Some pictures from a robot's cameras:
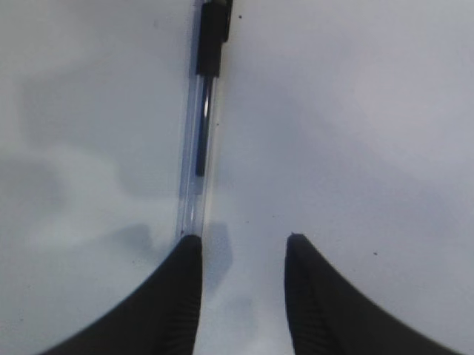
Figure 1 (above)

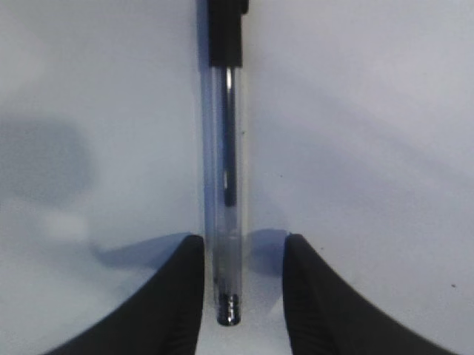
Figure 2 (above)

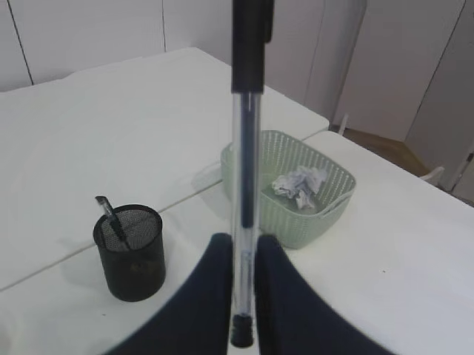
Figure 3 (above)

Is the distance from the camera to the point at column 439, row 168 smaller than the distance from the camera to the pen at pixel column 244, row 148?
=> no
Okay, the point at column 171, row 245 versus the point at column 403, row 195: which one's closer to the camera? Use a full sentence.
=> Of the point at column 171, row 245 and the point at column 403, row 195, nearest the camera position is the point at column 171, row 245.
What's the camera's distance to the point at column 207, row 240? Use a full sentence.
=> In camera coordinates, the point at column 207, row 240 has a depth of 580 mm.
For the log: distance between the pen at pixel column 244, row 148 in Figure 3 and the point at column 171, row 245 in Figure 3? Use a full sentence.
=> The 3D distance between the pen at pixel column 244, row 148 in Figure 3 and the point at column 171, row 245 in Figure 3 comes to 494 mm.
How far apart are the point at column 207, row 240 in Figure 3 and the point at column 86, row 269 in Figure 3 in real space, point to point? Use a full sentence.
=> The point at column 207, row 240 in Figure 3 and the point at column 86, row 269 in Figure 3 sit about 178 mm from each other.
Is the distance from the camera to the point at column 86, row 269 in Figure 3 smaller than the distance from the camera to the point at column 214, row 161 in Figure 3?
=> yes
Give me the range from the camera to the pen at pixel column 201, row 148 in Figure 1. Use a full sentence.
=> The distance from the camera to the pen at pixel column 201, row 148 in Figure 1 comes out to 155 mm.
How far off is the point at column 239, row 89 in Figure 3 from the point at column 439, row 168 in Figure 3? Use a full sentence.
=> The distance separating the point at column 439, row 168 in Figure 3 and the point at column 239, row 89 in Figure 3 is roughly 2036 mm.
